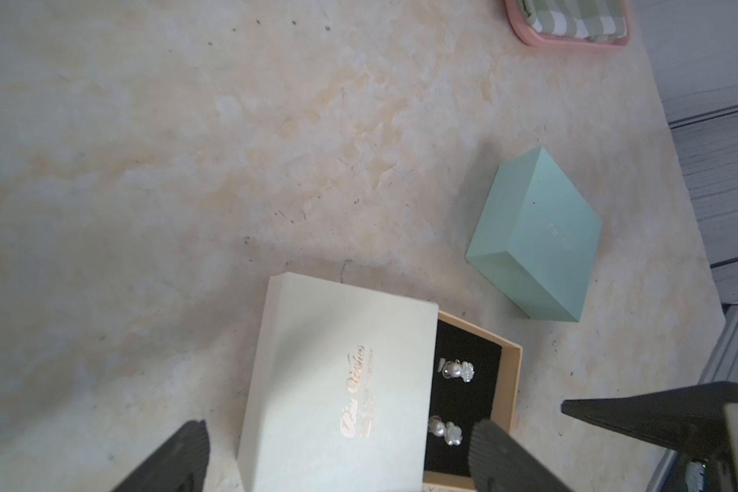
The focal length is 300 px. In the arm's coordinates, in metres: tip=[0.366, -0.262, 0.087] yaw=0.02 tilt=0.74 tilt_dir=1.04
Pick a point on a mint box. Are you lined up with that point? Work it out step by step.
Mint box: at (534, 234)
Where the gripper would land, going straight down: (295, 398)
Gap right in the image ≈ 0.175 m
Gap up in the image ≈ 0.084 m
Image right, in the arm's axes = (cos(yaw), sin(yaw)) = (cos(0.02), sin(0.02)) = (1.000, 0.020)
Image up, in the arm's axes = (-sin(yaw), cos(yaw)) = (-0.020, 1.000)
Move = gap right * image right + gap up * image up = 0.175 * (1.000, 0.020) + 0.084 * (-0.020, 1.000) = (0.173, 0.088) m
Goal = tip + move = (0.366, -0.262) + (0.173, 0.088) = (0.539, -0.174) m
Length of the move = sqrt(0.173^2 + 0.088^2) = 0.194 m
Lined up (within 0.02 m)? 0.194 >= 0.02, so no
